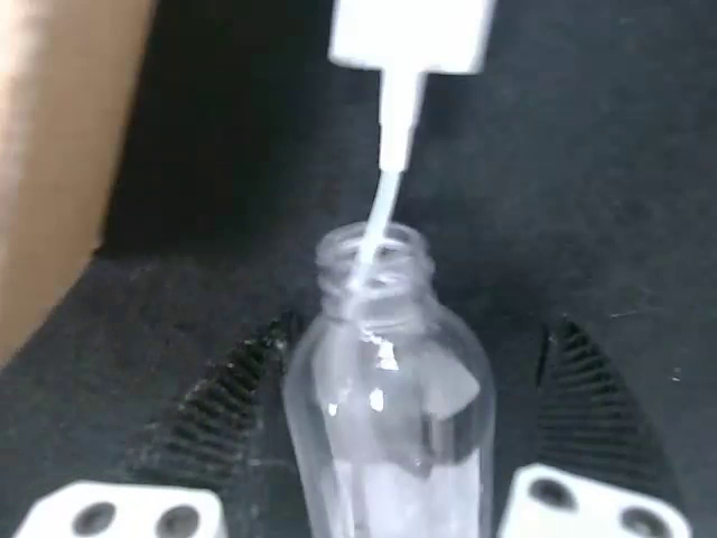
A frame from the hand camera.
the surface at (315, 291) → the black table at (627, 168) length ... 3 inches.
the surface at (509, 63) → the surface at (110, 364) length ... 4 inches.
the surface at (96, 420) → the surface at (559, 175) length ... 5 inches.
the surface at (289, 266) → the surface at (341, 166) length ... 1 inch.
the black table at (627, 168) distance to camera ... 5 inches.
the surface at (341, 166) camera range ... 4 inches.
